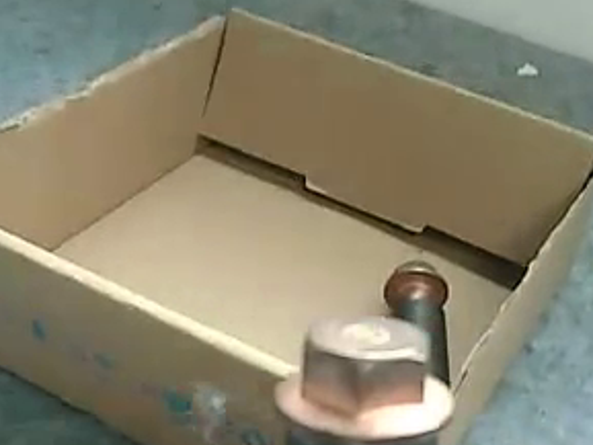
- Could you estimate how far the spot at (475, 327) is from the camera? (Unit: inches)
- 11.9 inches.
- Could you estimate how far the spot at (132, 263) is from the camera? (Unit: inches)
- 12.6 inches.
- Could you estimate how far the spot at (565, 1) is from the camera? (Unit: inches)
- 17.8 inches.
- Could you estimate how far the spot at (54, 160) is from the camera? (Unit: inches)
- 12.1 inches.
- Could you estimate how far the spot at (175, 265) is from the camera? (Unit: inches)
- 12.7 inches.
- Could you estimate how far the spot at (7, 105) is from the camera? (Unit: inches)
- 15.9 inches.
